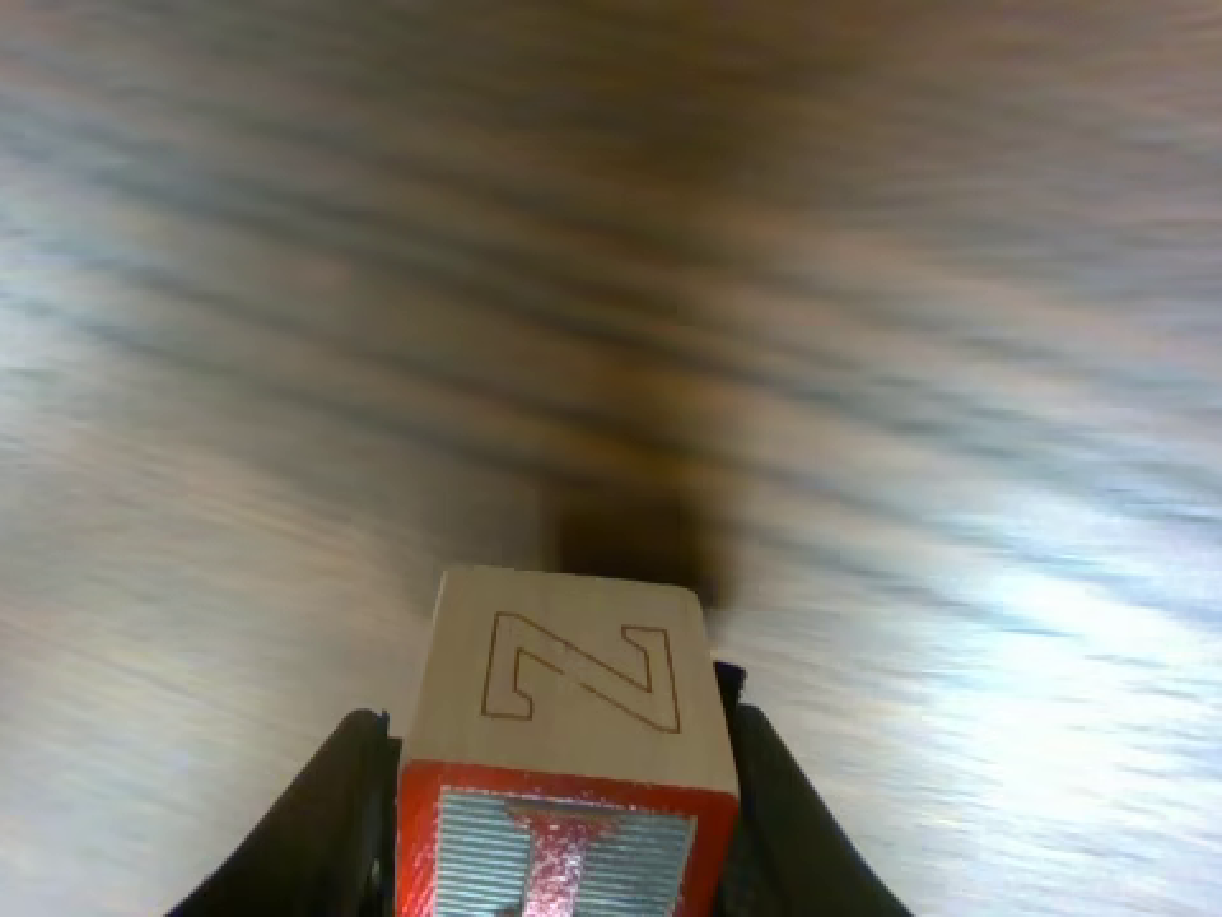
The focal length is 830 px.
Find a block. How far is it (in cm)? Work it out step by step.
Position in the image: (568, 798)
Edge pixels: (403, 742), (726, 742)
Size in the image = 726 - 403 = 323 px
True size ≈ 3.0 cm
Depth = focal length · true size / size in the image = 830 · 3.0 / 323 = 7.7 cm
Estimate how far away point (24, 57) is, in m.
0.088
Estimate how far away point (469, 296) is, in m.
0.088
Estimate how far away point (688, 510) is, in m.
0.095
